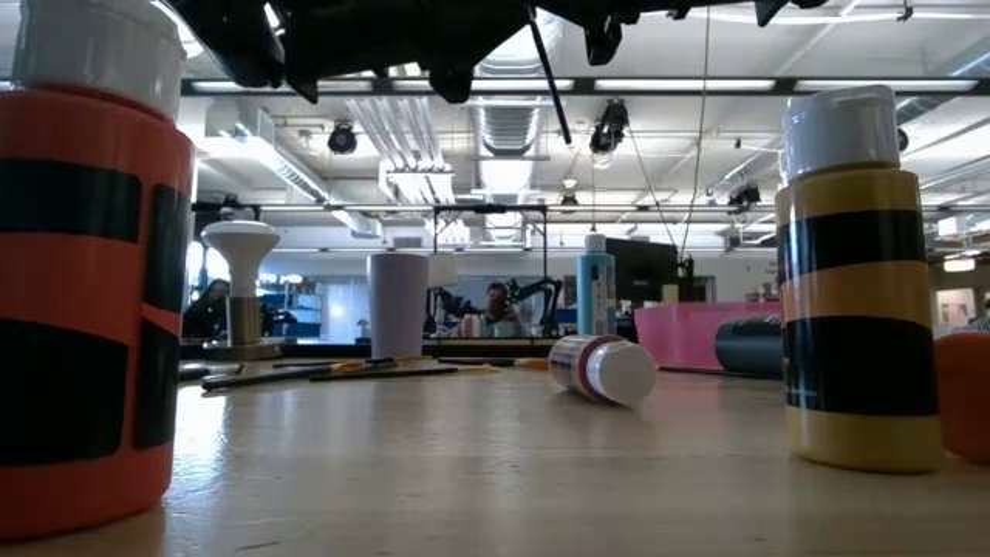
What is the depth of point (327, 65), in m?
0.43
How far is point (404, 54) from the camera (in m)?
0.42
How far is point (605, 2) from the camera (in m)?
0.43
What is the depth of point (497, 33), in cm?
42.6
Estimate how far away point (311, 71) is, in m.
0.44
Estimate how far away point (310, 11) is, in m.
0.42
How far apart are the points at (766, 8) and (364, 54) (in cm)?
32.9
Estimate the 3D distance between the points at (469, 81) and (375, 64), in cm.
10.8
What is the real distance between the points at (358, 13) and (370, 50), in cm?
2.8
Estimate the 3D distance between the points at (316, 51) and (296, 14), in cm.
3.5
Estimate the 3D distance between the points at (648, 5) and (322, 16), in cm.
26.6
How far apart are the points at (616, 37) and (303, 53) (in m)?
0.28
